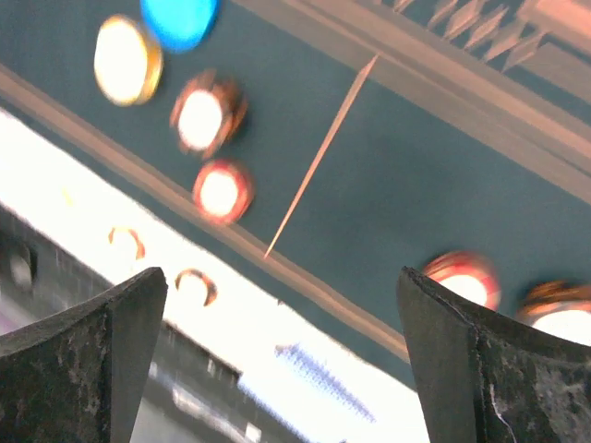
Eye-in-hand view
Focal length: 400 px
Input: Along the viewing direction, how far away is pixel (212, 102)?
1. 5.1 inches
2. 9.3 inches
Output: 2
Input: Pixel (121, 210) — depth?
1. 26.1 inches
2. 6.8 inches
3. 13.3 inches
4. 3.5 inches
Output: 3
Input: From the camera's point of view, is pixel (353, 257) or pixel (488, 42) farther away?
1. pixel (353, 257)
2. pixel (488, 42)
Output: 1
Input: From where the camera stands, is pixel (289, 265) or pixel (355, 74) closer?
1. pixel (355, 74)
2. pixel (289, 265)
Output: 1
